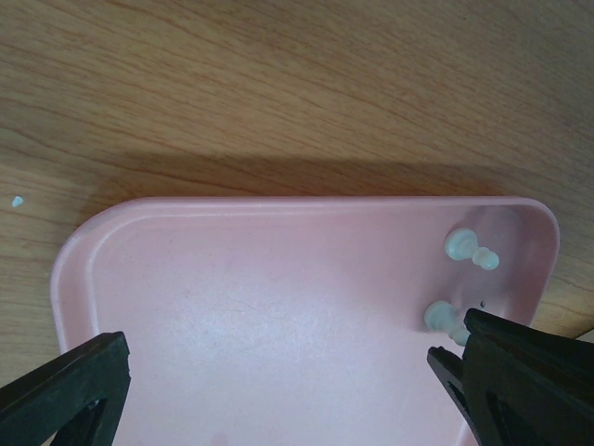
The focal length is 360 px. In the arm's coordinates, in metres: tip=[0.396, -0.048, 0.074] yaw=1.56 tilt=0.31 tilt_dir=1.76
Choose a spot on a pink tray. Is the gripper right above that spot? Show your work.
Pink tray: at (269, 313)
Going straight down, the gripper lands at: (253, 260)
Error right in the image ≈ 0.006 m
Error up in the image ≈ -0.027 m
Image right, in the arm's axes = (cos(yaw), sin(yaw)) = (cos(1.56), sin(1.56)) = (0.011, 1.000)
Image up, in the arm's axes = (-sin(yaw), cos(yaw)) = (-1.000, 0.011)
Move = error right × image right + error up × image up = 0.006 × (0.011, 1.000) + (-0.027) × (-1.000, 0.011) = (0.027, 0.006) m
Goal = tip + move = (0.396, -0.048) + (0.027, 0.006) = (0.423, -0.042) m
Length of the move = √(0.027² + 0.006²) = 0.028 m
Lined up (within 0.02 m)? 0.028 ≥ 0.02, so no
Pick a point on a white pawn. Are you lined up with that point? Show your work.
White pawn: at (460, 245)
Going straight down, the gripper lands at: (253, 260)
Error right in the image ≈ 0.096 m
Error up in the image ≈ -0.004 m
Image right, in the arm's axes = (cos(yaw), sin(yaw)) = (cos(1.56), sin(1.56)) = (0.011, 1.000)
Image up, in the arm's axes = (-sin(yaw), cos(yaw)) = (-1.000, 0.011)
Move = error right × image right + error up × image up = 0.096 × (0.011, 1.000) + (-0.004) × (-1.000, 0.011) = (0.005, 0.096) m
Goal = tip + move = (0.396, -0.048) + (0.005, 0.096) = (0.401, 0.048) m
Length of the move = √(0.005² + 0.096²) = 0.096 m
Lined up (within 0.02 m)? 0.096 ≥ 0.02, so no
